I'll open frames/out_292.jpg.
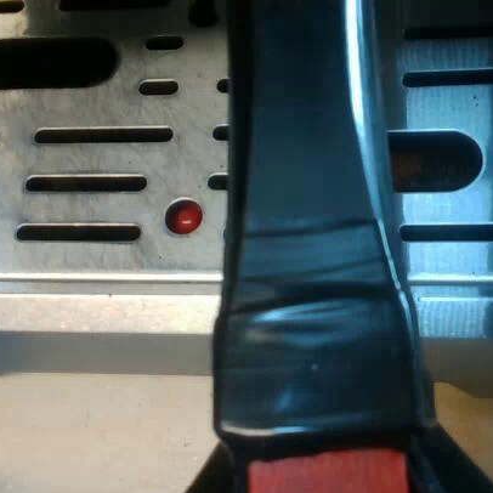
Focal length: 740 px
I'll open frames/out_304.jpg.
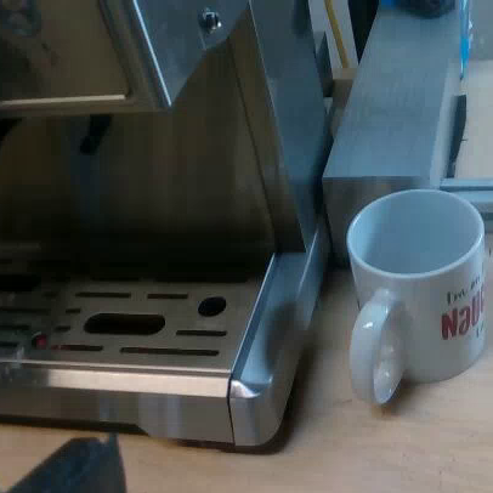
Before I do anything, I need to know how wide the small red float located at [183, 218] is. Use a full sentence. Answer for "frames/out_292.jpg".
To grasp the small red float located at [183, 218], the gripper must open about 0.01 m.
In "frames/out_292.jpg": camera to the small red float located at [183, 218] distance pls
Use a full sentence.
The camera sees the small red float located at [183, 218] at a depth of 0.21 m.
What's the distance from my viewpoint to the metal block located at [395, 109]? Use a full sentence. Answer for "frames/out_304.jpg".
The metal block located at [395, 109] has a depth from the camera of 0.57 m.
